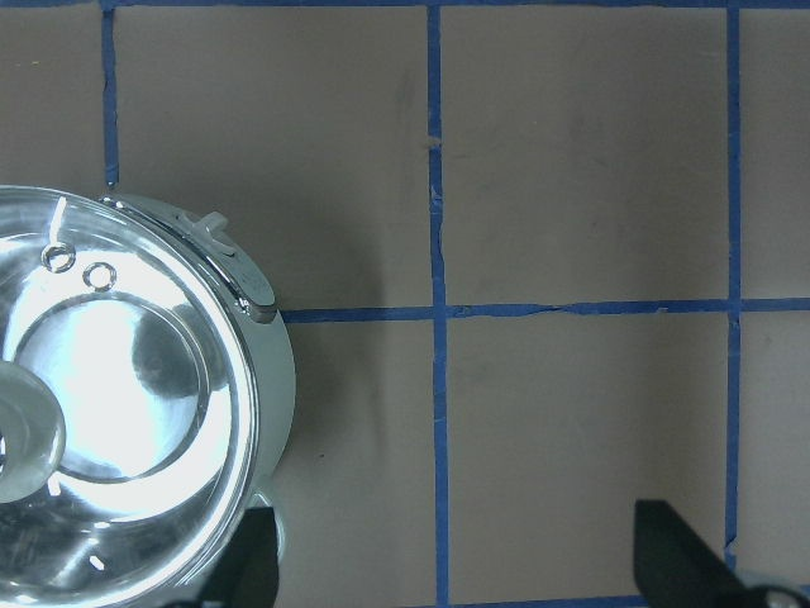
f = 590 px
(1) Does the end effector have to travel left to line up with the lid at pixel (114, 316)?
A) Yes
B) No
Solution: A)
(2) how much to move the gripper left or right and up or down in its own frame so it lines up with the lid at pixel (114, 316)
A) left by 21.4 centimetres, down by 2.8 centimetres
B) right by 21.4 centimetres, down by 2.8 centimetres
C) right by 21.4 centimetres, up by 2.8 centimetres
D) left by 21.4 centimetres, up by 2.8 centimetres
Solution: D)
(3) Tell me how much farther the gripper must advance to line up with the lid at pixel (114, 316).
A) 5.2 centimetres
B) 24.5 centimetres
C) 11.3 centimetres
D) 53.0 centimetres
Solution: B)
